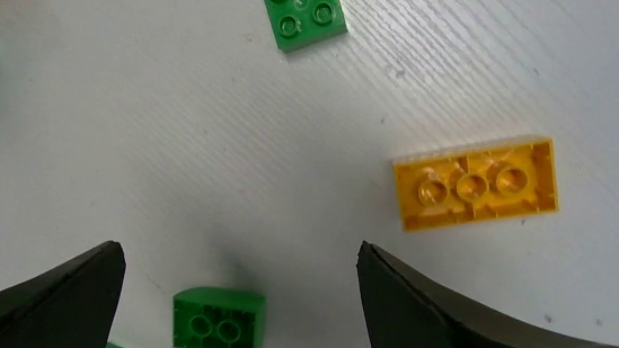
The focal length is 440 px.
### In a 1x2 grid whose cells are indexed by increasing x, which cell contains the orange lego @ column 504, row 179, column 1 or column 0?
column 1

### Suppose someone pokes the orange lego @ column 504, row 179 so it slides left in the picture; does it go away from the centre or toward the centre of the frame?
toward the centre

